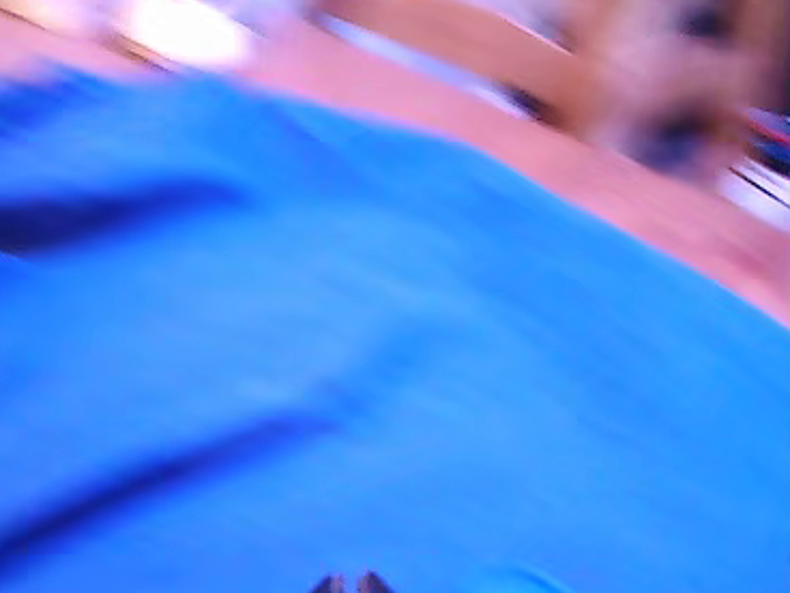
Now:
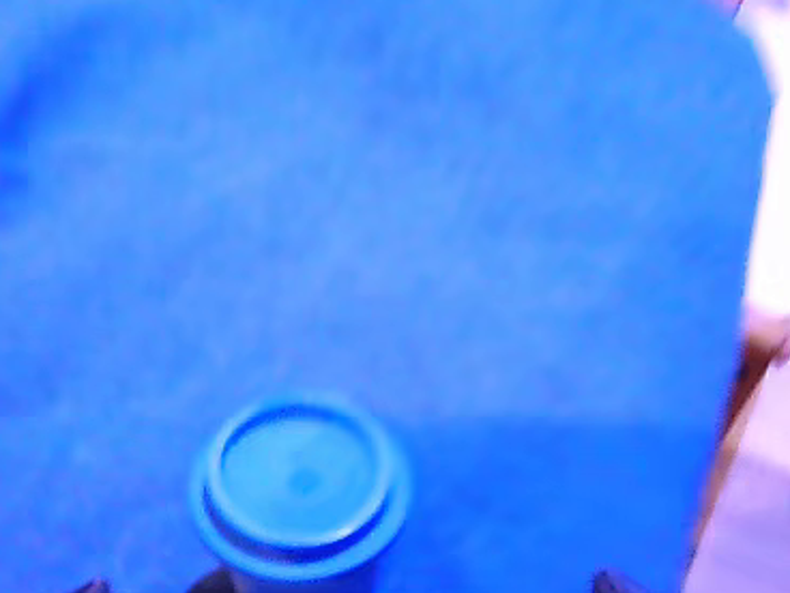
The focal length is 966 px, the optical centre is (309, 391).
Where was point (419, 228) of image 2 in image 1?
[614, 505]
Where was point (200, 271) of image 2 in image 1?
[473, 497]
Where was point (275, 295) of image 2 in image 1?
[517, 522]
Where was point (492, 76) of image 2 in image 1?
[680, 420]
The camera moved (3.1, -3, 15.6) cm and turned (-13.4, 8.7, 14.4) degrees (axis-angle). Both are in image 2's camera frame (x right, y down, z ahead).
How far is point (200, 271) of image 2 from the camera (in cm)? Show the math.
In image 1: (473, 497)
Lens distortion: small
Without the rotation = (473, 497) rotated by (13.4, -8.7, -14.4) degrees = (319, 247)
Parallax in x = 319 - 200 = 119 px
Pixels from centre = 319 - 309 = 10 px
Depth = (focal length × move right - pixels from centre × move ahead) / parallax = (966 × 3.1 - 10 × 15.6) / 119 = (2994.6 - 156) / 119 = 2838.6 / 119 = 23.9 cm
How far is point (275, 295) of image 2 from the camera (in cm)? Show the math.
In image 1: (517, 522)
Lens distortion: small
Without the rotation = (517, 522) rotated by (13.4, -8.7, -14.4) degrees = (366, 260)
Parallax in x = 366 - 275 = 91 px
Pixels from centre = 366 - 309 = 57 px
Depth = (focal length × move right - pixels from centre × move ahead) / parallax = (966 × 3.1 - 57 × 15.6) / 91 = (2994.6 - 889.2) / 91 = 2105.4 / 91 = 23.1 cm
